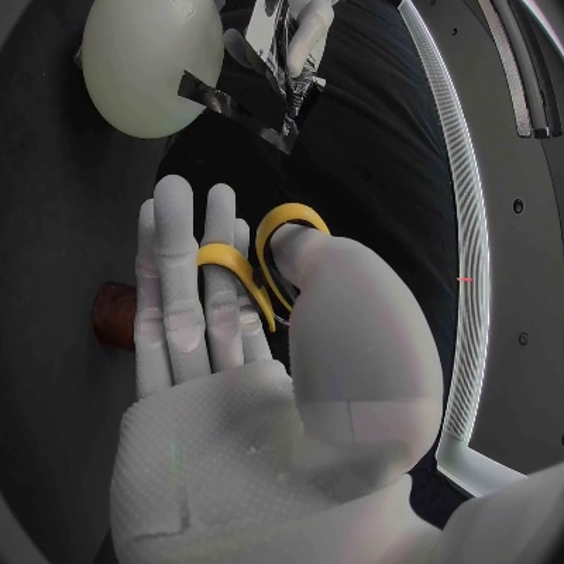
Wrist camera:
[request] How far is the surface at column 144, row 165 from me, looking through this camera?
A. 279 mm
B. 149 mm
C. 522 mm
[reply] A
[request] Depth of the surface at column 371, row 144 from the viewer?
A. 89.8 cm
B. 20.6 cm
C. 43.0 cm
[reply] A
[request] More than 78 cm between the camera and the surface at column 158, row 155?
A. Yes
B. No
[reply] B
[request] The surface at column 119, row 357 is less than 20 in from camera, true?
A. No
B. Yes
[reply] B
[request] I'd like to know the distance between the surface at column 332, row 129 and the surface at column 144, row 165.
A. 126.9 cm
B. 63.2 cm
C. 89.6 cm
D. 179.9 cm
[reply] C
